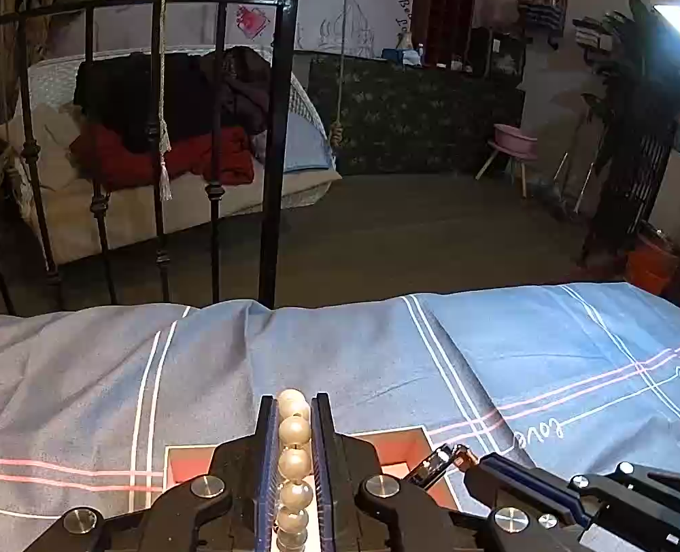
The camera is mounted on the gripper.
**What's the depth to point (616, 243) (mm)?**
around 2108 mm

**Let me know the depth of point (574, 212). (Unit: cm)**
around 249.1 cm

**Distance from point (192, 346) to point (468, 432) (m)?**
around 0.283 m

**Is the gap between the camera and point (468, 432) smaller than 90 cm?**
yes

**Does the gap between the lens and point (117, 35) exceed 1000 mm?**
yes

